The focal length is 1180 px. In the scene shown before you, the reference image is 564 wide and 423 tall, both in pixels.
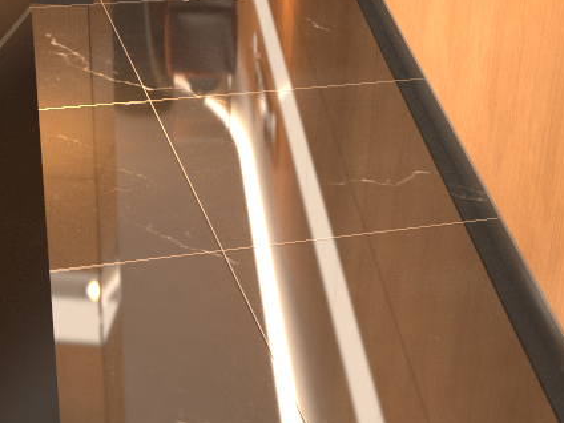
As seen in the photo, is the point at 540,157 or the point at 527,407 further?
the point at 540,157

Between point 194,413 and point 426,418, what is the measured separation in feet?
1.61

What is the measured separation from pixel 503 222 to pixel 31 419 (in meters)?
1.61

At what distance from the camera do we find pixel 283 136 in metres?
3.71

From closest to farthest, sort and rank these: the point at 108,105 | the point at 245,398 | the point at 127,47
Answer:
the point at 245,398
the point at 108,105
the point at 127,47

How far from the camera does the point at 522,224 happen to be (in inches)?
115

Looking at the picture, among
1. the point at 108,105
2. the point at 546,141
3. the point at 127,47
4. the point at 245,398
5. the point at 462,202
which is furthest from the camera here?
the point at 127,47

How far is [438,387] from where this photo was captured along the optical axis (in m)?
2.59

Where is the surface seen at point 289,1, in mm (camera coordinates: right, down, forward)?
(30, -862, 4858)

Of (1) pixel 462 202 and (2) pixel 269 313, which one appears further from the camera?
(1) pixel 462 202

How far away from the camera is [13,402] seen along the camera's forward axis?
1.97 metres

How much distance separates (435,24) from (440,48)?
109 millimetres

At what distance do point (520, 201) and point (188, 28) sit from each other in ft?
6.55

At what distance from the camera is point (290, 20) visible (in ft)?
15.3

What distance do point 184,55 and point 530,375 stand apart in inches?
82.7

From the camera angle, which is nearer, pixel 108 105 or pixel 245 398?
pixel 245 398

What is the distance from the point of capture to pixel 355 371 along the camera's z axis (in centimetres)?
263

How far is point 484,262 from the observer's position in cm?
307

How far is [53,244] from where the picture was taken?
308 cm

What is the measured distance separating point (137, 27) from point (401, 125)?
4.11ft

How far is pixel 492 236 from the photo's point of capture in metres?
3.20

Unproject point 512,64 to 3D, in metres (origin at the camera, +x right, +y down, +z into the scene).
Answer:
(0.58, -0.37, 2.97)

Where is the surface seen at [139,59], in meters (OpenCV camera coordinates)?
(-0.51, -0.55, 4.24)
